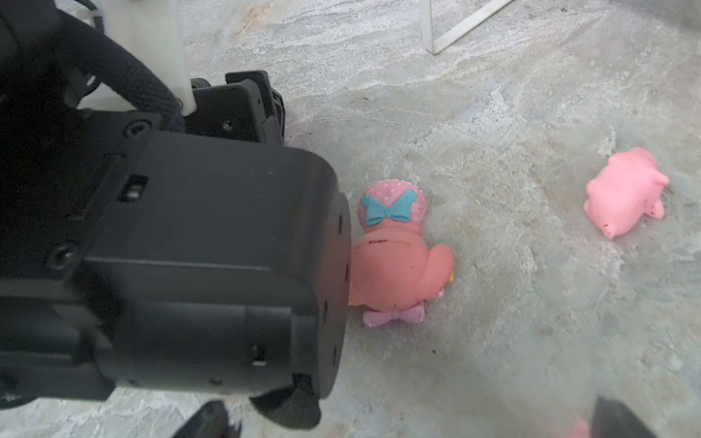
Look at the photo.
| distance from camera to the spot at pixel (352, 48) (centimetres) | 37.3 |
| the spot at pixel (528, 51) depth estimate (centimetres) | 32.7 |
| sensor-to-spot at pixel (220, 44) distance (centimetres) | 41.2 |
